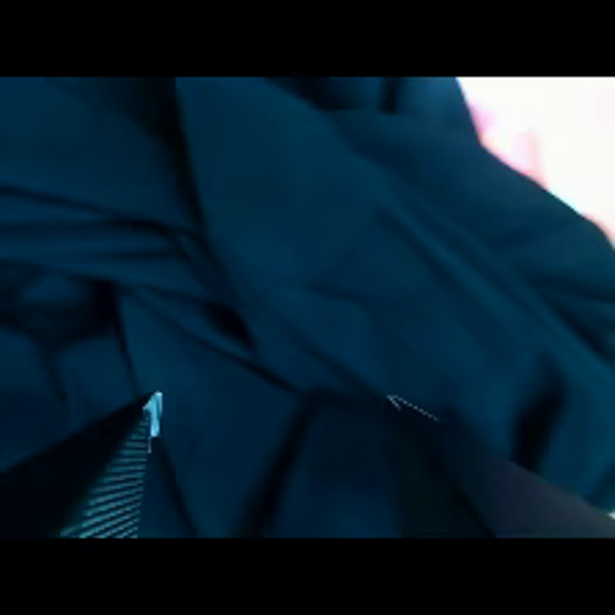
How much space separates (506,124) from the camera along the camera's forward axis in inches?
11.20

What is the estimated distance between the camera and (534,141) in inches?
11.34

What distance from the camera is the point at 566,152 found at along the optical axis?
0.953 feet

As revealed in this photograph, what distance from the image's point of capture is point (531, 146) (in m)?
0.29

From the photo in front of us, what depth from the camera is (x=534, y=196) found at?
0.26 m
